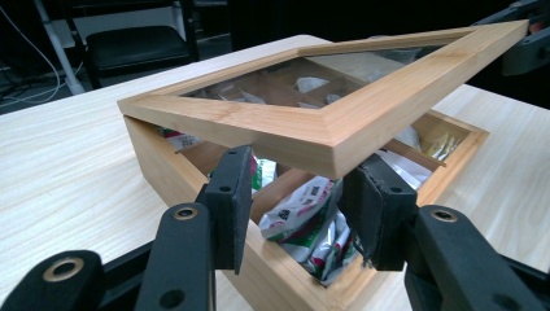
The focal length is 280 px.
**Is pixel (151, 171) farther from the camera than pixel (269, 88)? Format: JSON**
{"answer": false}

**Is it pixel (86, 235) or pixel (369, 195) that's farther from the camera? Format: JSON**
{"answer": "pixel (86, 235)"}

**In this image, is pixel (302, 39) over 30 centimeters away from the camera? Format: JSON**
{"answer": true}

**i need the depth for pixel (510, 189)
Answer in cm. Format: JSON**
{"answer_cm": 29.4}

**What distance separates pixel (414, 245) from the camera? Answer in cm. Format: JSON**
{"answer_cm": 6.9}

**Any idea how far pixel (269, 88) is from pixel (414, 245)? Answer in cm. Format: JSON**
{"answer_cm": 26.2}

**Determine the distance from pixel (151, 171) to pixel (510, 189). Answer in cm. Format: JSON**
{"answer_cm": 36.3}

